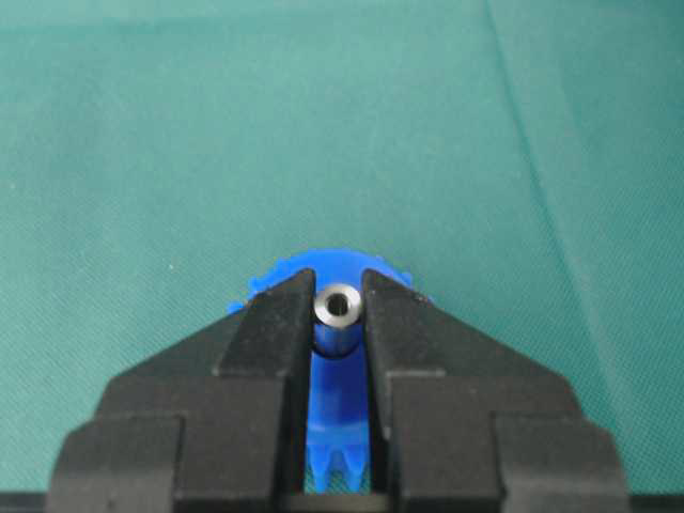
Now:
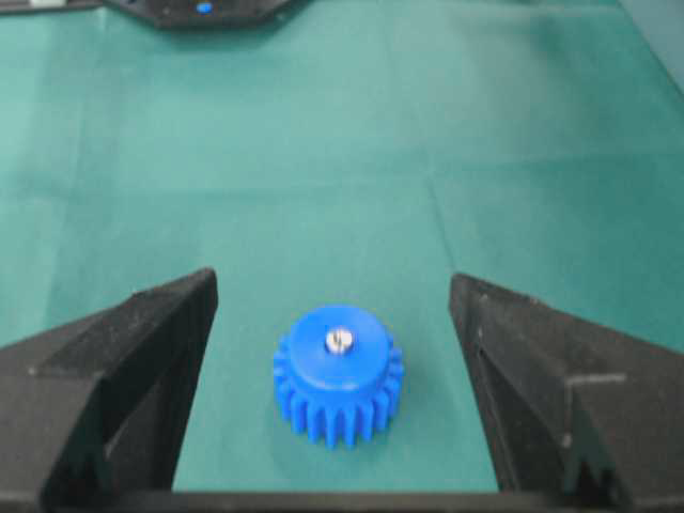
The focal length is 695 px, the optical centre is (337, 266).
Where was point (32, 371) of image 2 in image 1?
on the gripper
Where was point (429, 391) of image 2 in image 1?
hidden
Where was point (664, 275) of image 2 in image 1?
out of view
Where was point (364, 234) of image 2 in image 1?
[378, 95]
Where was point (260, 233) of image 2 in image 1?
[205, 93]
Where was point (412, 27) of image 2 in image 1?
out of view
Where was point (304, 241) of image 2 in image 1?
[277, 107]
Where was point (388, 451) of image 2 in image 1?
hidden
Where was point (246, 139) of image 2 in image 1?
out of view
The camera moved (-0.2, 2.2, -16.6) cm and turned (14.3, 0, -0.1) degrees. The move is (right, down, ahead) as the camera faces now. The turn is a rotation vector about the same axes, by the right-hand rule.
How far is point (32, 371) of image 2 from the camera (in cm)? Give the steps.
In image 1: it moves with the camera, so can't triangulate
Depth ≈ 9.4 cm
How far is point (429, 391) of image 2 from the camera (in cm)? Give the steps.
In image 1: hidden, so can't triangulate
Depth ≈ 36.6 cm
